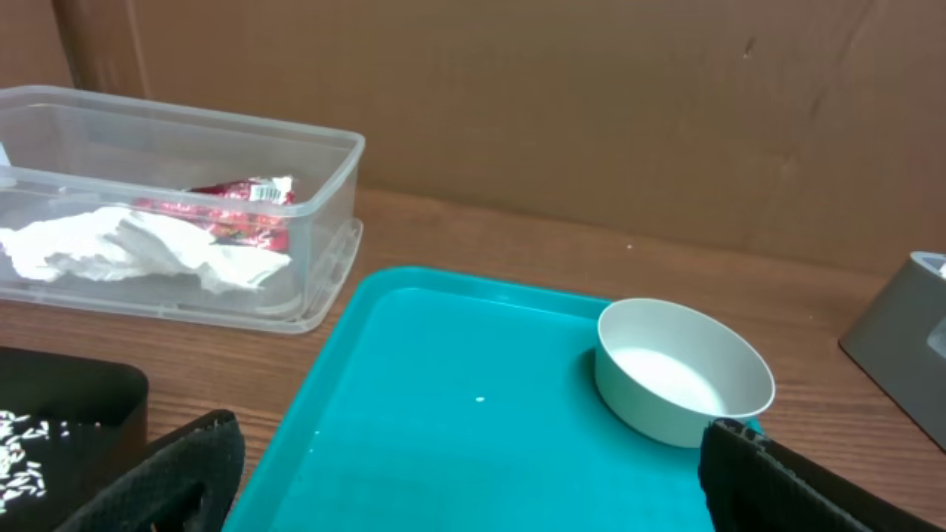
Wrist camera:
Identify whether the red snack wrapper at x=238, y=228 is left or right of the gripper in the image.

left

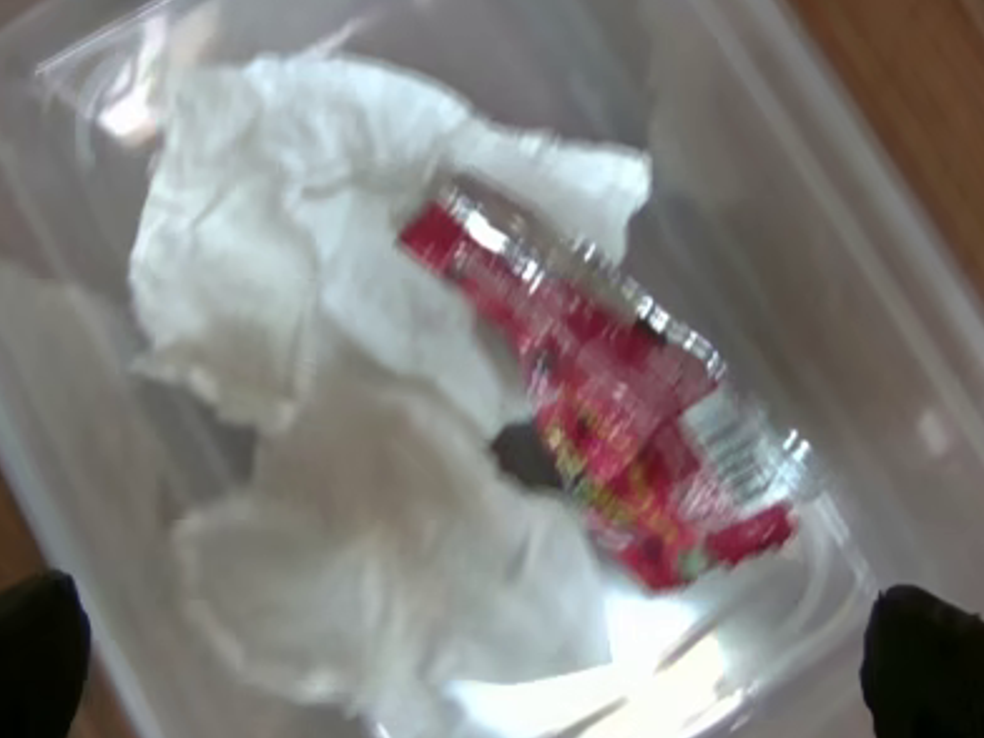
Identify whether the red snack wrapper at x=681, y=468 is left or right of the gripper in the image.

right

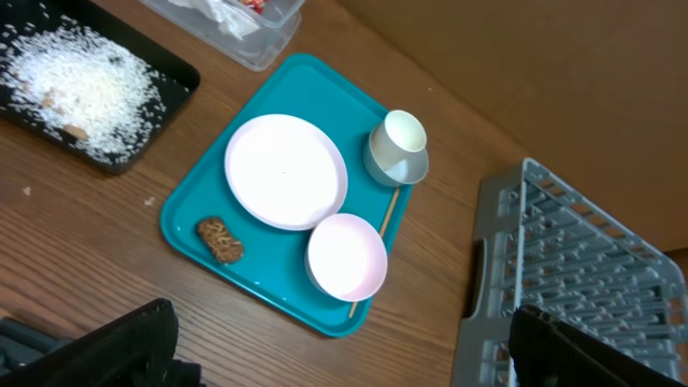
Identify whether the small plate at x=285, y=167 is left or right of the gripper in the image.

left

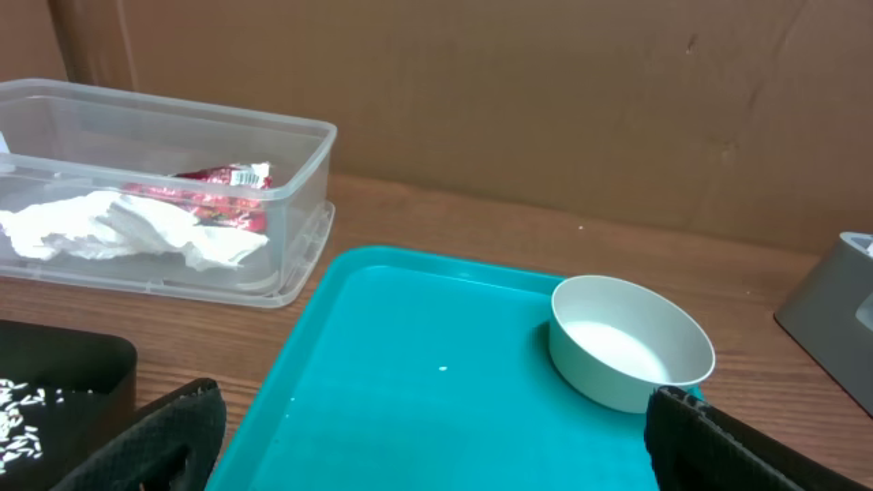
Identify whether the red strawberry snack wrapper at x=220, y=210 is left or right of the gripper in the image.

left

